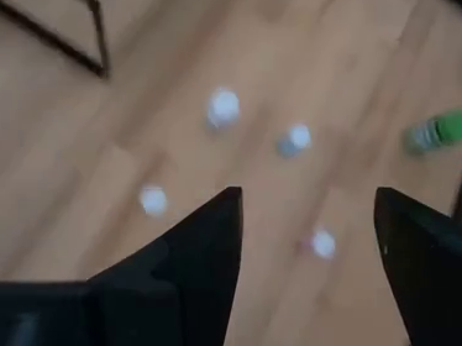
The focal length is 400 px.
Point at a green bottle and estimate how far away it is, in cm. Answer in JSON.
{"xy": [445, 130], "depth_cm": 54.0}
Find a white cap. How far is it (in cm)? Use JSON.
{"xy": [152, 194], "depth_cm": 41.9}
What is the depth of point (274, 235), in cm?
51.7
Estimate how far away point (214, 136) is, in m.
0.521
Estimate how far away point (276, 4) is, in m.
0.601
